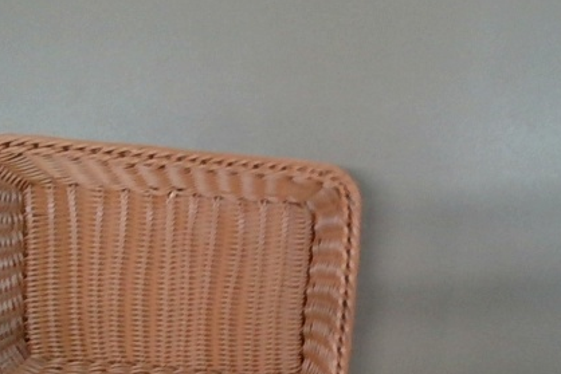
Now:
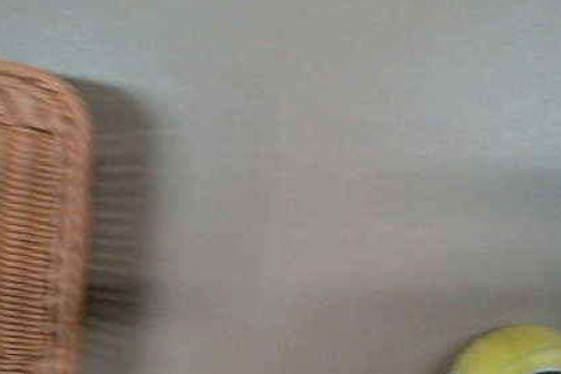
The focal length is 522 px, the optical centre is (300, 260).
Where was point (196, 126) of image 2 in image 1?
[405, 192]
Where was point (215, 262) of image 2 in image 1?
[420, 289]
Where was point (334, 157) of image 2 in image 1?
[503, 206]
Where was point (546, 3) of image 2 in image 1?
out of view
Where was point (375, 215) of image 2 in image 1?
[533, 245]
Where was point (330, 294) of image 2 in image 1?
[504, 306]
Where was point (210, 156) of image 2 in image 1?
[415, 212]
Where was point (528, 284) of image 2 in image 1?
out of view
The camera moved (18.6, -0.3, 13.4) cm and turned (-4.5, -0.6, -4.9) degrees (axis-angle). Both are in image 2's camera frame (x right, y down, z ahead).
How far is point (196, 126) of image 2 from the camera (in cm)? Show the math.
Same point in image 1: (405, 192)
Lens distortion: small
Without the rotation = (405, 192) rotated by (4.5, 0.6, 4.9) degrees = (419, 159)
Shift in x = 419 - 196 = 223 px
Pixels from centre = 419 - 300 = 119 px
Depth = (focal length * move right - pixels from centre * move ahead) / shift = (522 * 18.6 - 119 * 13.4) / 223 = (9709.2 - 1594.6) / 223 = 8114.6 / 223 = 36.4 cm
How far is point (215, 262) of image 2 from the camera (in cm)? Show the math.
Same point in image 1: (420, 289)
Lens distortion: small
Without the rotation = (420, 289) rotated by (4.5, 0.6, 4.9) degrees = (424, 258)
Shift in x = 424 - 215 = 209 px
Pixels from centre = 424 - 300 = 124 px
Depth = (focal length * move right - pixels from centre * move ahead) / shift = (522 * 18.6 - 124 * 13.4) / 209 = (9709.2 - 1661.6) / 209 = 8047.6 / 209 = 38.5 cm
